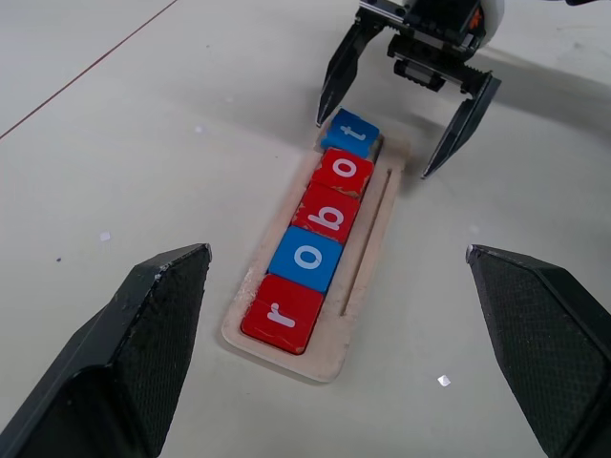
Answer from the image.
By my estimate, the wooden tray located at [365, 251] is 20.9 centimetres from the camera.
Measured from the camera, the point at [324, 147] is 24.8 centimetres away.
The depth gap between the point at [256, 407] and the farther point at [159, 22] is 14.1 centimetres.
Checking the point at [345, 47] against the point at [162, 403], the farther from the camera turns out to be the point at [345, 47].
